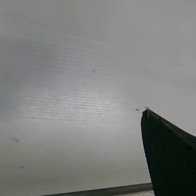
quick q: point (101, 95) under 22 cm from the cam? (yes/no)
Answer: no
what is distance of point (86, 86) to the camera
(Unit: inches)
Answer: 13.2 in
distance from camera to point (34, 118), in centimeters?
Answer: 31.7 cm
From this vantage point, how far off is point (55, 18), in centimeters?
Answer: 28.4 cm
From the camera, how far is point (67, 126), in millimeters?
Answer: 343 mm
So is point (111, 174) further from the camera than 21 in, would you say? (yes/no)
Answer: no
